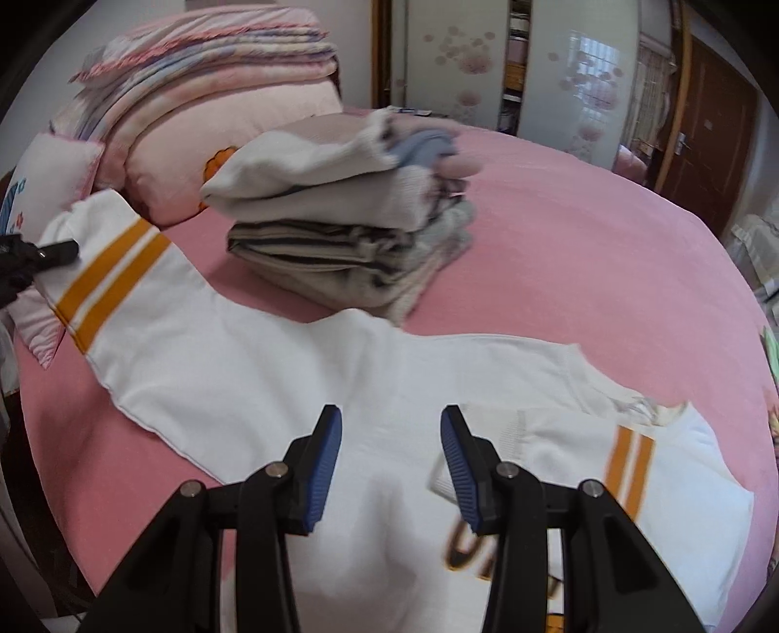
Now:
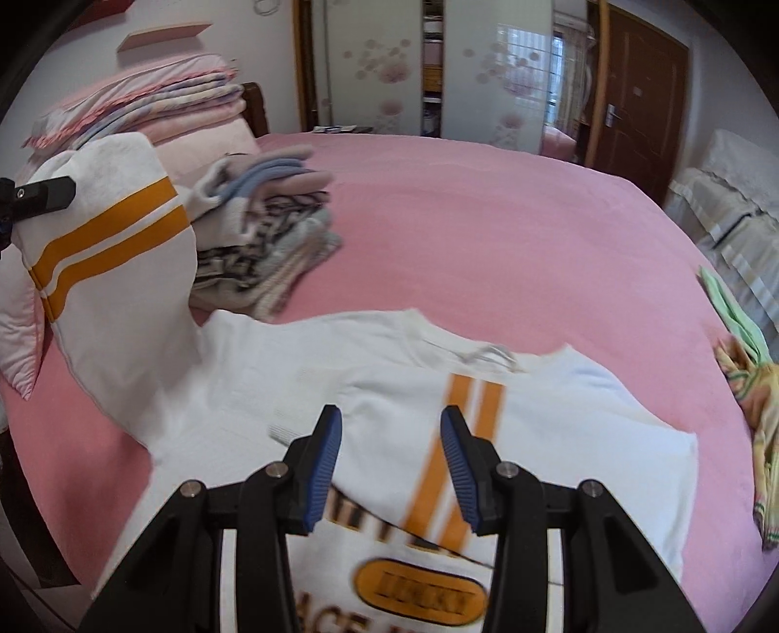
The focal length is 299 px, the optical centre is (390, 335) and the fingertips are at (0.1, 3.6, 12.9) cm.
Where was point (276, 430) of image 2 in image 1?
[440, 484]
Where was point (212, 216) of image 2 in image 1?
[369, 182]
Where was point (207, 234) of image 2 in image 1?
[356, 204]
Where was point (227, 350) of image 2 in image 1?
[365, 367]
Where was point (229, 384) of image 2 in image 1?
[372, 415]
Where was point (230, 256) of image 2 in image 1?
[385, 241]
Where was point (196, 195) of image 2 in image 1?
[366, 148]
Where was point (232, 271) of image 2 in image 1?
[381, 261]
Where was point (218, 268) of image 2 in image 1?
[368, 253]
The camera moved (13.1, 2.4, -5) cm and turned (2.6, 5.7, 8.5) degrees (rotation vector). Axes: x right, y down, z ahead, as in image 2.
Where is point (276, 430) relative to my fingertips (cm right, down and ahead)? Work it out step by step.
In image 1: (440, 484)
Lens distortion: too large to triangulate
Depth by eye: about 23.3 cm
Right of the camera: about -9.8 cm
Down from the camera: about 8.1 cm
From the fingertips = (right, down, depth) - fingertips = (-9.8, 8.1, 23.3) - (0.1, 3.6, 12.9) = (-9.9, 4.5, 10.4) cm
Would the fingertips close on that exact spot? no
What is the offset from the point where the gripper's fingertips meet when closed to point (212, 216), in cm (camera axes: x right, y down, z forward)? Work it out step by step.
In image 1: (369, 182)
Lens distortion: too large to triangulate
Depth by eye: about 23.7 cm
Right of the camera: about -17.5 cm
Down from the camera: about -11.7 cm
From the fingertips = (right, down, depth) - fingertips = (-17.5, -11.7, 23.7) - (0.1, 3.6, 12.9) = (-17.6, -15.3, 10.8) cm
Would the fingertips close on that exact spot? no
